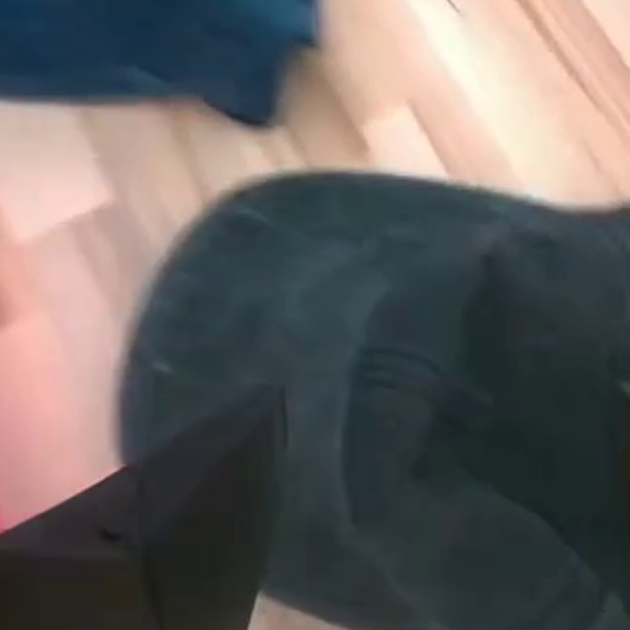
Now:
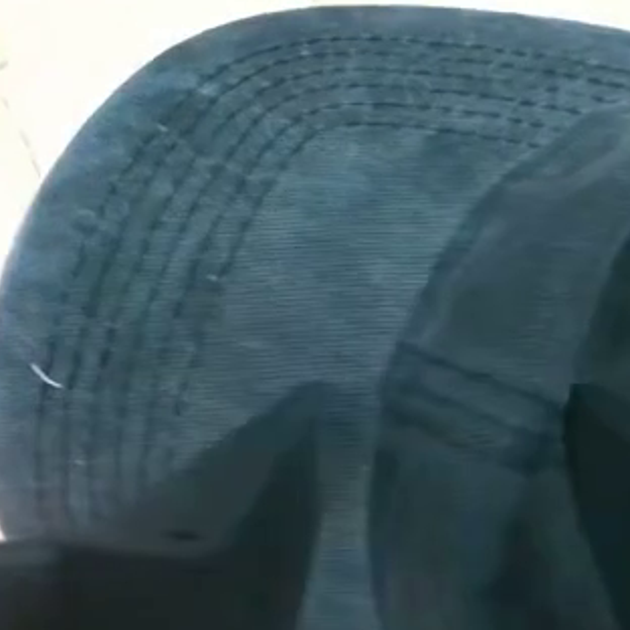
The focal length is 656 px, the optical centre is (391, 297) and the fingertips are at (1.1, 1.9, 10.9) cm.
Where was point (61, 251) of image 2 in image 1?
[175, 298]
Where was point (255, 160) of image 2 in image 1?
[290, 256]
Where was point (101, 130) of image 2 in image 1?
[199, 238]
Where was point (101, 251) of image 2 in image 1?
[197, 299]
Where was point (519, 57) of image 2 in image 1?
[426, 202]
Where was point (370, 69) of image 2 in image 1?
[352, 206]
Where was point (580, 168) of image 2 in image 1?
[452, 257]
